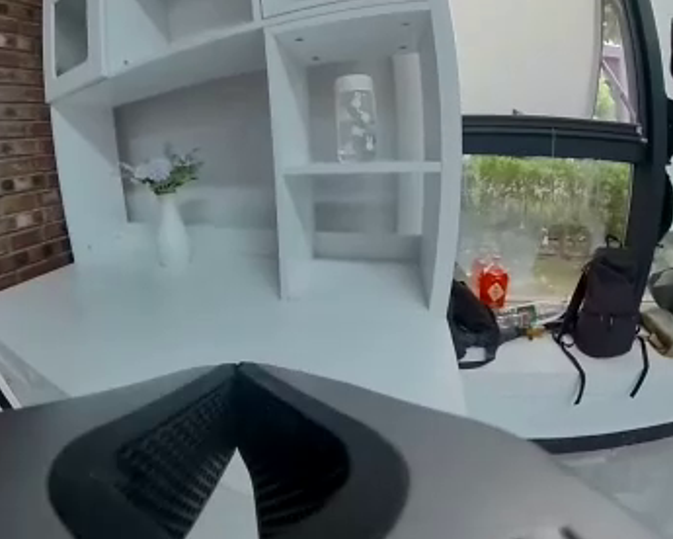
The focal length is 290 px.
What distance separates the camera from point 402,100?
671mm

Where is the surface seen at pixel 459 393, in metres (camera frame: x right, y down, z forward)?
(0.154, 0.151, 0.365)

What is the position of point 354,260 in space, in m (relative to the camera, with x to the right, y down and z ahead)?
(0.044, -0.021, 0.748)

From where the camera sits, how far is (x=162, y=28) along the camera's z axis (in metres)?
0.564

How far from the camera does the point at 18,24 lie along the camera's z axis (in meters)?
0.346

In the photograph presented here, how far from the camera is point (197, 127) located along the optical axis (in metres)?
0.752

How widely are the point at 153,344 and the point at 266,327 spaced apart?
188mm

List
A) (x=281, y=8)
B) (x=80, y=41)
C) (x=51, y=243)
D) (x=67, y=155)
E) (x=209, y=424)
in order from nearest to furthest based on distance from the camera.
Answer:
(x=209, y=424) < (x=281, y=8) < (x=80, y=41) < (x=67, y=155) < (x=51, y=243)

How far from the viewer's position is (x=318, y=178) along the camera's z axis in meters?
0.785

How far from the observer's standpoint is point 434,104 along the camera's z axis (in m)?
0.448

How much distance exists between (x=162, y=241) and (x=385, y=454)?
769 mm

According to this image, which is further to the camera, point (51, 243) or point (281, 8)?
point (51, 243)

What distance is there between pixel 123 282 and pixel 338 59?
73.7 centimetres

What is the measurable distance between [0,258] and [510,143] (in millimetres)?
1657

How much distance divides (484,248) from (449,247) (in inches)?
35.61

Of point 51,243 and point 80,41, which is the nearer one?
point 80,41

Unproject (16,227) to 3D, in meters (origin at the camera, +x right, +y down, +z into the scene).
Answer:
(-0.936, -0.090, 0.537)

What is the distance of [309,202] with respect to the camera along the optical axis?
667 mm

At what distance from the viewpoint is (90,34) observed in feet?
1.258

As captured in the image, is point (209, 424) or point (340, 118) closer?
point (209, 424)

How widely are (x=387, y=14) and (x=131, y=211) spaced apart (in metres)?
0.984

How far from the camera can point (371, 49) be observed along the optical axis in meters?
0.517

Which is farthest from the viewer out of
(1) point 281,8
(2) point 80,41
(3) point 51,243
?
(3) point 51,243
